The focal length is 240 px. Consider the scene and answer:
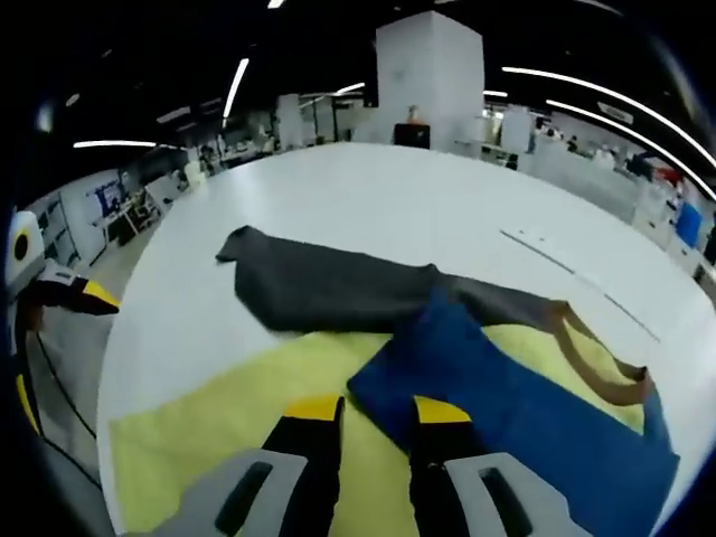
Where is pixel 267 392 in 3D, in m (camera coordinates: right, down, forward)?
(-0.065, 0.067, 0.132)

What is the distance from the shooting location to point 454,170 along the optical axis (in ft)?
1.888

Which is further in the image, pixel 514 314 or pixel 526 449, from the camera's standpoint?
pixel 514 314

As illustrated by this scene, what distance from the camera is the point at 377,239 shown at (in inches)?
11.35

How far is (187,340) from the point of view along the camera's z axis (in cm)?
17.3

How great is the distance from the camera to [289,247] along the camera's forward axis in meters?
0.274

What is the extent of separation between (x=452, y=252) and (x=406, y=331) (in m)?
0.148

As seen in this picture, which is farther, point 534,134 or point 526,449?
point 534,134

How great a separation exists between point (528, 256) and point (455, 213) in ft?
0.461

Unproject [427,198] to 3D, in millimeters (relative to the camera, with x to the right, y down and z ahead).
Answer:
(104, -158, 397)

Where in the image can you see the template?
(575, 265)

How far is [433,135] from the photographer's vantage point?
2175 millimetres

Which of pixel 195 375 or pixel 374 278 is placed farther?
pixel 374 278

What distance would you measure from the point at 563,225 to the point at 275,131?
5334mm

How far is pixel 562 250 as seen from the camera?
0.257 metres

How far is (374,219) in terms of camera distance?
0.334m

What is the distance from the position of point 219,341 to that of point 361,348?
125 mm

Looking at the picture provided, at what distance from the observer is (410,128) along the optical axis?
6.959 ft
